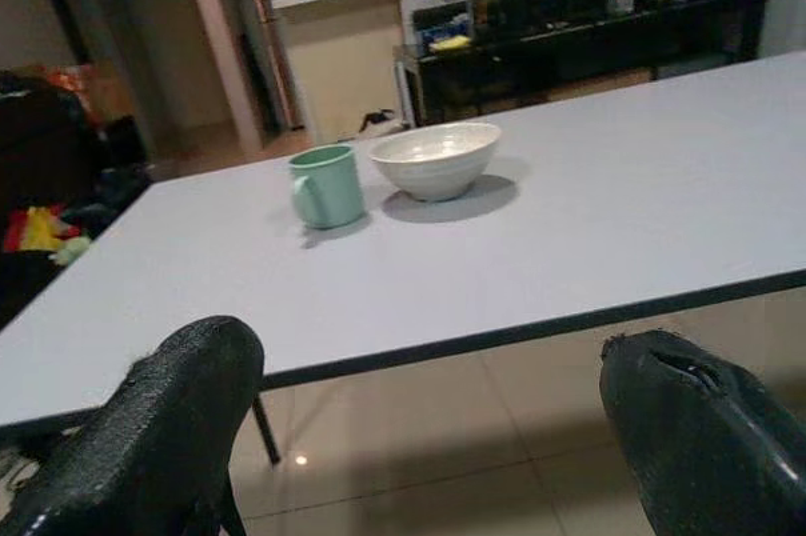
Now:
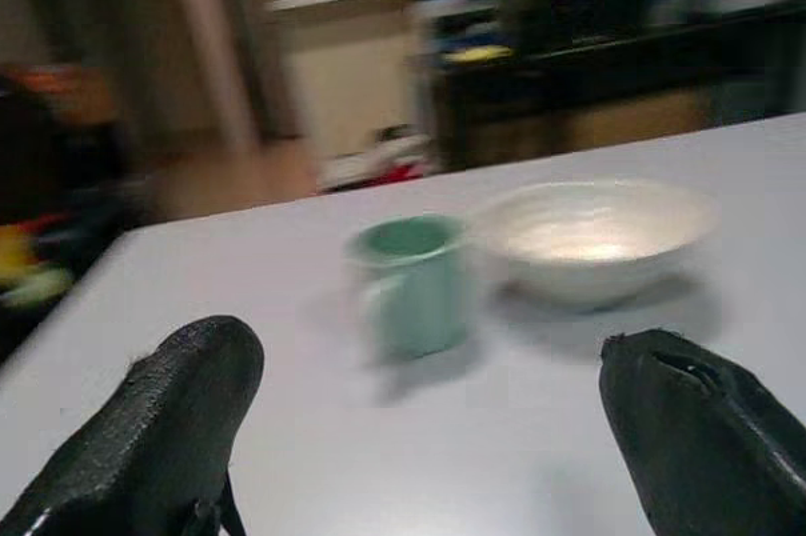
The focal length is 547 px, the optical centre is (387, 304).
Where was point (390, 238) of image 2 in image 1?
[311, 155]
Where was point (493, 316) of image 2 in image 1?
[383, 208]
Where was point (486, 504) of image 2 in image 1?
[343, 281]
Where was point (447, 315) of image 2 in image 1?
[345, 200]
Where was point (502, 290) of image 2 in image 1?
[395, 194]
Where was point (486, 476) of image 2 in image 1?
[348, 272]
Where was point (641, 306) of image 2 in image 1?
[476, 196]
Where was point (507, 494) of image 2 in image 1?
[356, 276]
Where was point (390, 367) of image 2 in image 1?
[311, 235]
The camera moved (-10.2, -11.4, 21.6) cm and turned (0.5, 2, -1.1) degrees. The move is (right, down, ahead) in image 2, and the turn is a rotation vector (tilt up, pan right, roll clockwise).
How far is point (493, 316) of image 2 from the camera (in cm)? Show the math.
In image 1: (383, 208)
Lens distortion: small
With the camera's turn undone = (383, 208) rotated by (-0.5, -2, 1.1) degrees = (366, 213)
Disparity in x = 366 - 493 = -127 px
Pixels from centre = 366 - 387 = -21 px
Depth = (focal length · move right - pixels from centre · move ahead) / disparity = (547 · (-10.2) - (-21) · 21.6) / (-127) = (-5579.4 - (-453.6)) / (-127) = -5125.8 / (-127) = 40.4 cm
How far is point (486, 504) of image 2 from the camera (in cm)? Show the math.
In image 1: (343, 281)
Lens distortion: small
With the camera's turn undone = (343, 281) rotated by (-0.5, -2, 1.1) degrees = (324, 285)
Disparity in y = 285 - 504 = -219 px
Pixels from centre = 285 - 304 = -19 px
Depth = (focal length · move down - pixels from centre · move ahead) / disparity = (547 · (-11.4) - (-19) · 21.6) / (-219) = (-6235.8 - (-410.4)) / (-219) = -5825.4 / (-219) = 26.6 cm
